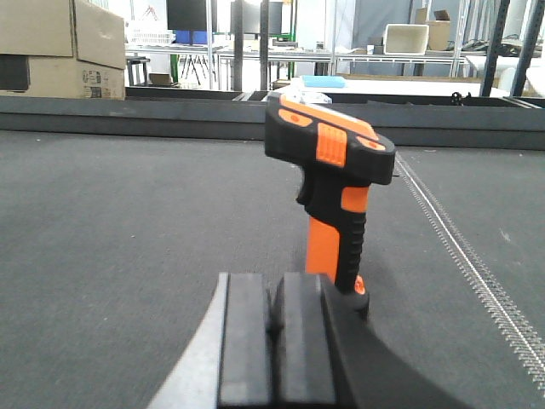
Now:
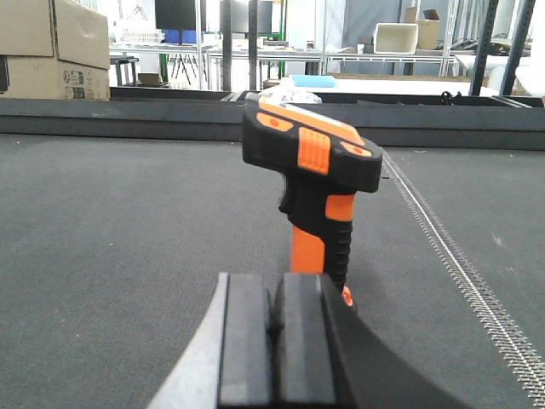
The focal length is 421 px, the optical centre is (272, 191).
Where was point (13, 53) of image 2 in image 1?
[34, 53]
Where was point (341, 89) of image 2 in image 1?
[351, 90]
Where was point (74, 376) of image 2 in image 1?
[104, 354]
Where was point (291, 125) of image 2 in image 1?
[310, 121]
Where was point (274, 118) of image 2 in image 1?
[295, 114]
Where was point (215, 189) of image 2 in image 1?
[229, 185]
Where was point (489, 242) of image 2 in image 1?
[497, 238]
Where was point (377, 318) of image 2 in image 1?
[388, 307]
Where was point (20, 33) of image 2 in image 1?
[40, 34]
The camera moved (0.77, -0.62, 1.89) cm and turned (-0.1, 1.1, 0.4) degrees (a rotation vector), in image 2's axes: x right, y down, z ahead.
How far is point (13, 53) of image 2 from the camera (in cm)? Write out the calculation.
Same point in image 1: (34, 53)
Lens distortion: small
Without the rotation = (34, 53) rotated by (0.1, -1.1, -0.4) degrees = (22, 52)
Parallax in x = 22 − 13 = 9 px, too small to triangulate
Depth ≈ 87.9 cm
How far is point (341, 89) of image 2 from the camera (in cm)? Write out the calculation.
Same point in image 1: (351, 90)
Lens distortion: small
Without the rotation = (351, 90) rotated by (0.1, -1.1, -0.4) degrees = (342, 89)
Parallax in x = 342 − 341 = 1 px, too small to triangulate
Depth ≈ 200.3 cm
